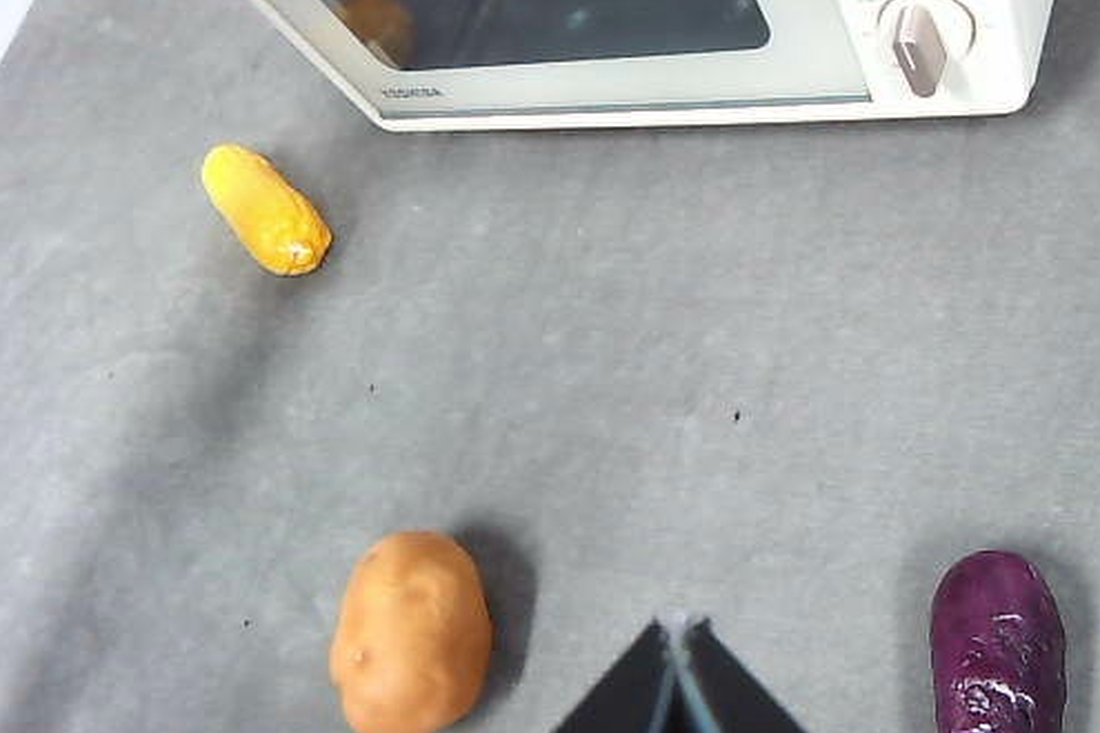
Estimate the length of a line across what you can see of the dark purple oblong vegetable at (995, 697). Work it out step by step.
Physical size ≈ 4.1 cm
Endpoints: (937, 699), (1066, 696)
Size in pixels = √((1066 − 937)² + (699 − 696)²) = 129 px
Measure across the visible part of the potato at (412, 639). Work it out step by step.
Physical size ≈ 6.2 cm
Endpoints: (340, 621), (486, 658)
Size in pixels = √((486 − 340)² + (658 − 621)²) = 151 px
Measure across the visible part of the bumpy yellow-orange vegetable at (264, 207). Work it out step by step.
Physical size ≈ 4.0 cm
Endpoints: (239, 234), (287, 185)
Size in pixels = √((287 − 239)² + (234 − 185)²) = 69 px
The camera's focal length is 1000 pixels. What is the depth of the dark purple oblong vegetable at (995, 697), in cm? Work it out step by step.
Depth = focal length × physical size ÷ size in pixels = 1000 × 4.1 ÷ 129 = 31.8 cm
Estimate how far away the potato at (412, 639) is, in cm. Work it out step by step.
Depth = focal length × physical size ÷ size in pixels = 1000 × 6.2 ÷ 151 = 41.1 cm
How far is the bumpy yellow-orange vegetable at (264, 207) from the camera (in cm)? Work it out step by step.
Depth = focal length × physical size ÷ size in pixels = 1000 × 4.0 ÷ 69 = 58.0 cm
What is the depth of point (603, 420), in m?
0.472
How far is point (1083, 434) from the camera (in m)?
0.380
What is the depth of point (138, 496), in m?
0.579
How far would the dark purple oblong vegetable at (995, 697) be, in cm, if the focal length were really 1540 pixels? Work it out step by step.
Depth = focal length × physical size ÷ size in pixels = 1540 × 4.1 ÷ 129 = 48.9 cm
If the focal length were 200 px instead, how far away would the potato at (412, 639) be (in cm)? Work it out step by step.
Depth = focal length × physical size ÷ size in pixels = 200 × 6.2 ÷ 151 = 8.2 cm
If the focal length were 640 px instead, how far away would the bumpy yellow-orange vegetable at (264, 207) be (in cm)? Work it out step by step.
Depth = focal length × physical size ÷ size in pixels = 640 × 4.0 ÷ 69 = 37.1 cm
